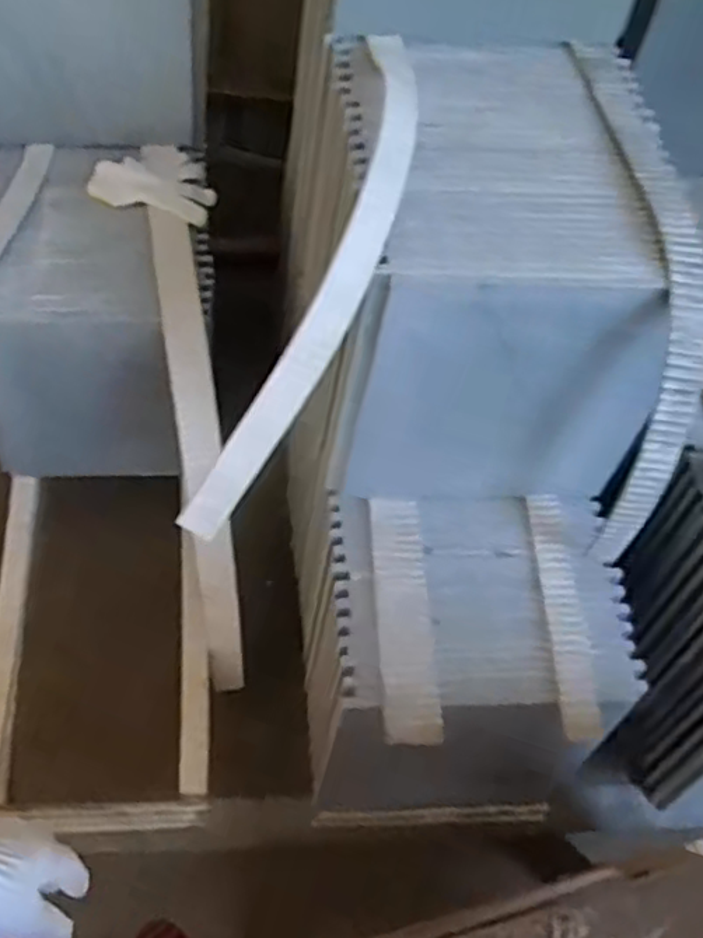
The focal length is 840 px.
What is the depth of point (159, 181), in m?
1.166
